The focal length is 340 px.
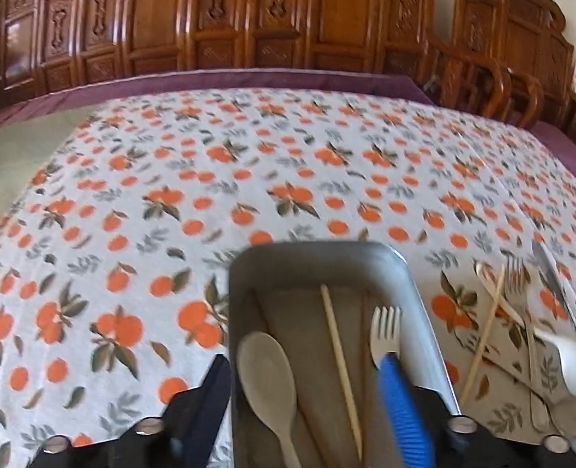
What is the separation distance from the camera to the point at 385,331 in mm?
226

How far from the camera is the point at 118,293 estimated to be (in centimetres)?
25.5

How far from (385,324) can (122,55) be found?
1383 millimetres

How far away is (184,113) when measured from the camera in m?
0.528

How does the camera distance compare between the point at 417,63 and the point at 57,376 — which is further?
the point at 417,63

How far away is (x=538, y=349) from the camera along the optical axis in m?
0.229

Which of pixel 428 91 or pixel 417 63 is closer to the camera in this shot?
pixel 428 91

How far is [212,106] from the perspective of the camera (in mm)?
551

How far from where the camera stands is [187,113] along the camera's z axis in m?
0.528

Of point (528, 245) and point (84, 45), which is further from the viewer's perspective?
point (84, 45)

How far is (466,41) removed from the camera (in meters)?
1.090

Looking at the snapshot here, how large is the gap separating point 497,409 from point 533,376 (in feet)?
0.178

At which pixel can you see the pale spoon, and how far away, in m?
[277,413], 0.185 m

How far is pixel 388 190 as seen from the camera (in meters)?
0.383

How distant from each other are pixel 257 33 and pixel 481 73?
78.6 cm

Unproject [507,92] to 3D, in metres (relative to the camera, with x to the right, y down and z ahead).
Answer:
(0.549, -0.386, 0.673)

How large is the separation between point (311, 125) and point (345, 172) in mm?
136

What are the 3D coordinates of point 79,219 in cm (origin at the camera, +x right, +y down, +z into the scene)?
(-23.2, -2.3, 32.3)
